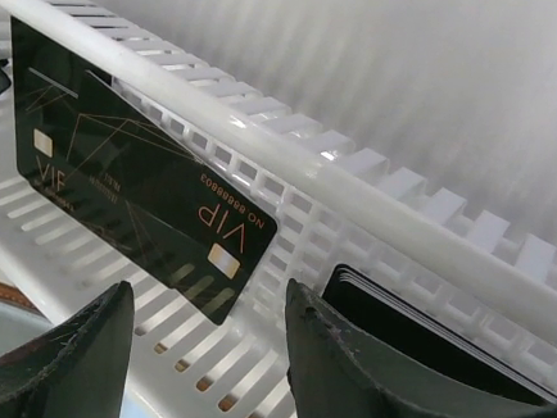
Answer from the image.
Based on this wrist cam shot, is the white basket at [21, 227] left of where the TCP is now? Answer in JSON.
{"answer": true}

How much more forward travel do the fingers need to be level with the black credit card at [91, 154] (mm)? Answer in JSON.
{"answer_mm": 60}

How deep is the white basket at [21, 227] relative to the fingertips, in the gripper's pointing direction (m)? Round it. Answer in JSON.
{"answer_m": 0.05}

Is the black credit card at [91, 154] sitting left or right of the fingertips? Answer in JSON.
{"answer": "left"}

